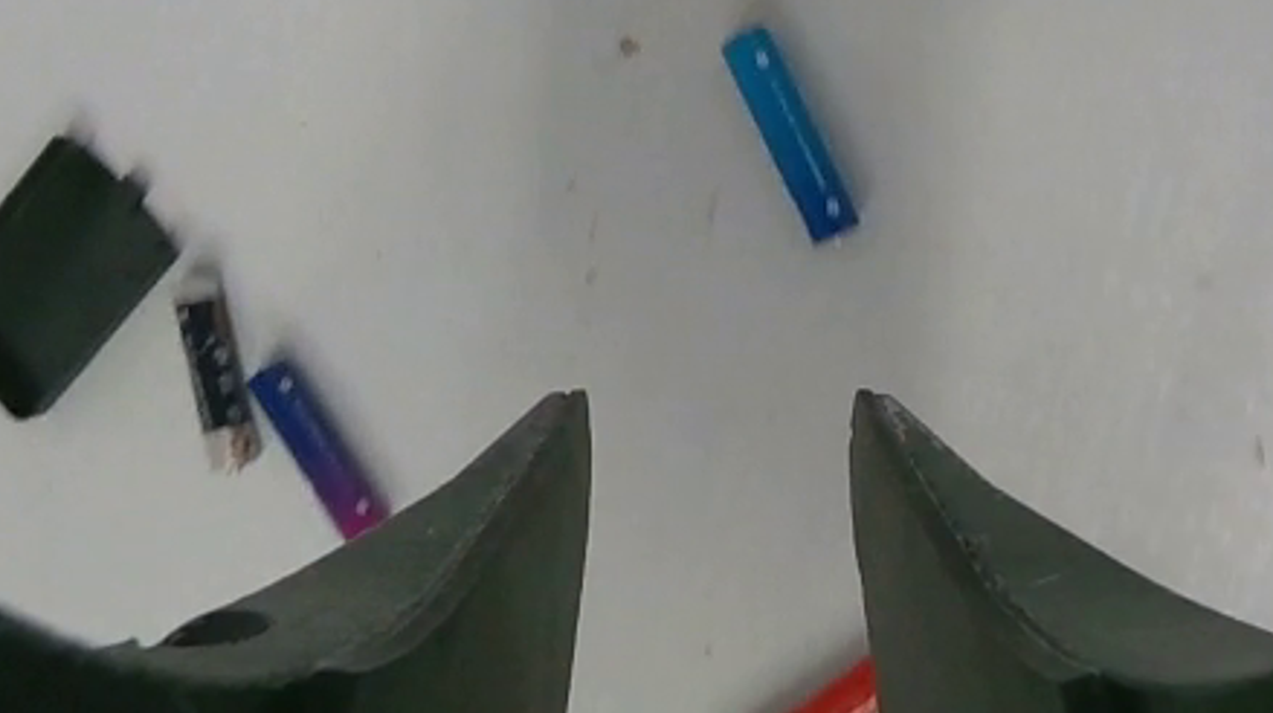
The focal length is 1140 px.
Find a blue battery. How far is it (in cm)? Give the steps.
Location: (813, 181)
Endpoints: (740, 32), (838, 232)
Apparent span = √((838 - 740)² + (232 - 32)²) = 223 px
True span ≈ 4.3 cm
Depth = focal length × true span / apparent span = 1140 × 4.3 / 223 = 22.0 cm
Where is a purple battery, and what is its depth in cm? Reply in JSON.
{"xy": [297, 415], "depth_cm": 24.3}
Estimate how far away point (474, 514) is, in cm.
10.2
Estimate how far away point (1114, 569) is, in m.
0.090
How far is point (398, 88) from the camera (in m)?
0.239
